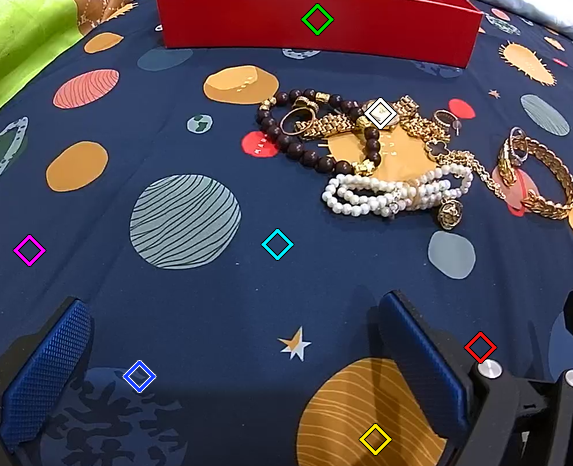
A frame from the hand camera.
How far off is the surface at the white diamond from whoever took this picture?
0.186 m
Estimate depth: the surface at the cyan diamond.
0.140 m
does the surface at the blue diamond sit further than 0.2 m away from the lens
nope
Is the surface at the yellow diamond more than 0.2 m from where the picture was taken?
nope
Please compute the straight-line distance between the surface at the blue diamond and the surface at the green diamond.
0.233 m
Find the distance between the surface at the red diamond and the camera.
0.119 m
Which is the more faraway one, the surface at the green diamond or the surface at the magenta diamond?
the surface at the green diamond
